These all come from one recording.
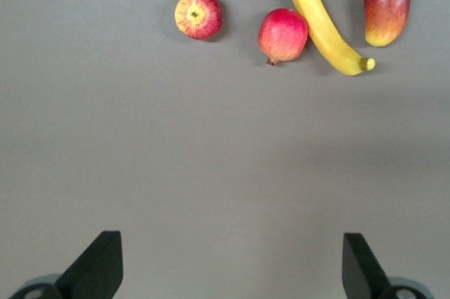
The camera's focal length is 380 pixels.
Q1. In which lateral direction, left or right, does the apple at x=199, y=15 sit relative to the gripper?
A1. left

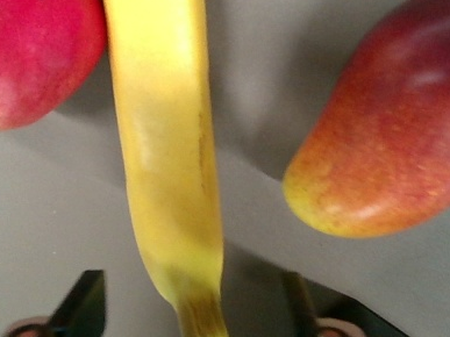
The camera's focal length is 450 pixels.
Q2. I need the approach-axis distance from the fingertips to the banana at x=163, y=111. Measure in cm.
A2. 1.7

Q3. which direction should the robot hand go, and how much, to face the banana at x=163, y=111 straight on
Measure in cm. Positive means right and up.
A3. -1.1, 7.1

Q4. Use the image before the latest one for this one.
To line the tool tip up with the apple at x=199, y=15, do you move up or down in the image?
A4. up

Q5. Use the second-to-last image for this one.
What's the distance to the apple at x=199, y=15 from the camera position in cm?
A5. 55.1

